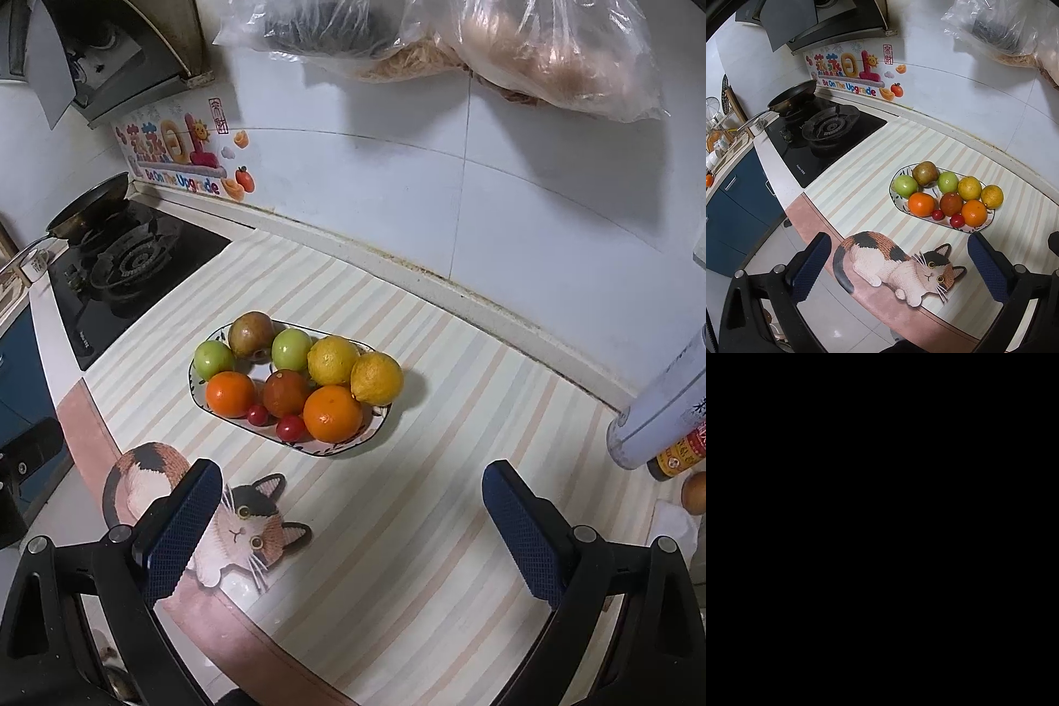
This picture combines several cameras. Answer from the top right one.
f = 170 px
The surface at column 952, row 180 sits 37.9 centimeters from the camera.
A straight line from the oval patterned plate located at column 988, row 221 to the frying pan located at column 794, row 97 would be 94.0 centimeters long.
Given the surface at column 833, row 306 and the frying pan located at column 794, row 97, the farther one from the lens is the surface at column 833, row 306.
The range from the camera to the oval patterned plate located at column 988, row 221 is 32.8 centimeters.
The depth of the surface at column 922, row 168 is 39.6 centimeters.
